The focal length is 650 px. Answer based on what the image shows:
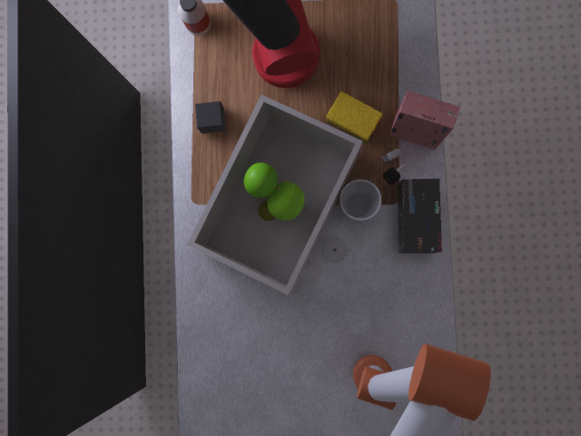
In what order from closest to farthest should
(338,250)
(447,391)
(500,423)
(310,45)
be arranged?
(447,391)
(310,45)
(338,250)
(500,423)

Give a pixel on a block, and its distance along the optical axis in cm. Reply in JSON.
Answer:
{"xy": [210, 117], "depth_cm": 123.9}

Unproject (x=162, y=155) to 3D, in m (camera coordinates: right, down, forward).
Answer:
(-0.406, -0.196, 2.045)

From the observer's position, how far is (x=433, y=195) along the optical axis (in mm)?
1179

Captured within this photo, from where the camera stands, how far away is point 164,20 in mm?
2085

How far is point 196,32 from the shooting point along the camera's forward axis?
1.29 m

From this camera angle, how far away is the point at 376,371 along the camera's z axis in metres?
1.07

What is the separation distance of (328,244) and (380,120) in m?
0.26

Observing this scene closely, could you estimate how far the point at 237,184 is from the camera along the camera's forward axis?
1274 mm

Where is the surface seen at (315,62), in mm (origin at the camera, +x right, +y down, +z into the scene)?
(48, -299, 1256)

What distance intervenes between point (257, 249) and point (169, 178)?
2.820ft

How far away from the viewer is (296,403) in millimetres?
1234

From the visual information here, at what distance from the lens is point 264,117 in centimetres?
123.8

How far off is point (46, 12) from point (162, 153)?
0.73 metres

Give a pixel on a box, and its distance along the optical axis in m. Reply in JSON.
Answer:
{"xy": [424, 120], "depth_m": 1.090}

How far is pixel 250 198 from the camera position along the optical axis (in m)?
1.27

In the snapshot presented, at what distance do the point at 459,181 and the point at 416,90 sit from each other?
77.4 centimetres

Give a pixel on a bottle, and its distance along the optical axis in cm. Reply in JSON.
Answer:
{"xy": [194, 16], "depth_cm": 122.7}

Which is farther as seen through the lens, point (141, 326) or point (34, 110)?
point (141, 326)

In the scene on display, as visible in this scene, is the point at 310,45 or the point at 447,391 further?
the point at 310,45

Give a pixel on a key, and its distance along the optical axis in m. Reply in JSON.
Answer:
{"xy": [392, 174], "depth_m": 1.259}
